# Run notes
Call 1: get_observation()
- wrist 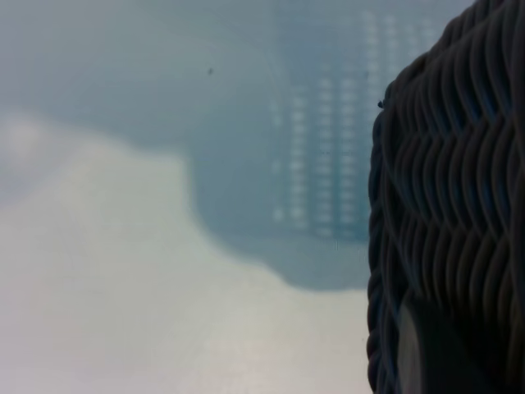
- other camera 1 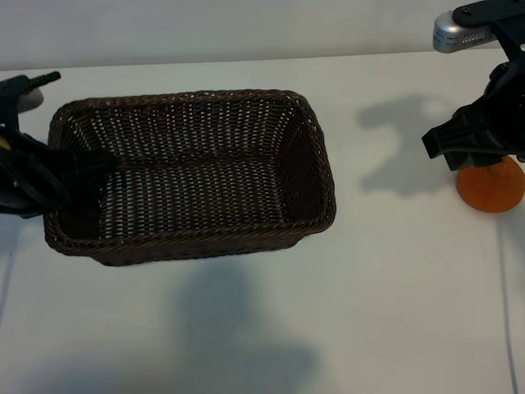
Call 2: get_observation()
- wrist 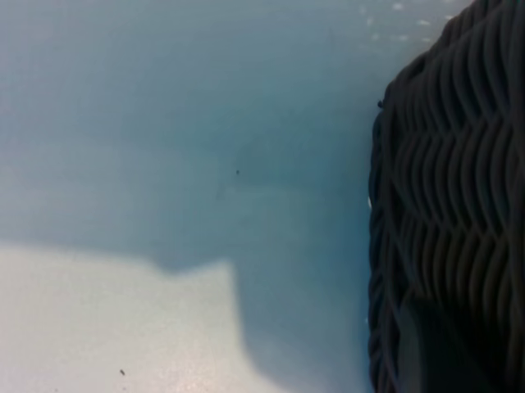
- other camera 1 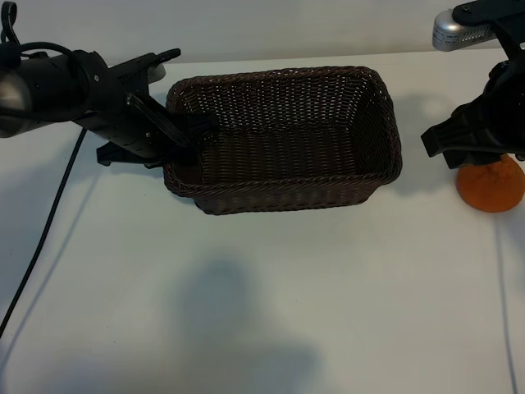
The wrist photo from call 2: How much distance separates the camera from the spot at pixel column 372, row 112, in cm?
16.1 cm.
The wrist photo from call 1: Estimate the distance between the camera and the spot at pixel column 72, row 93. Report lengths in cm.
17.9 cm.
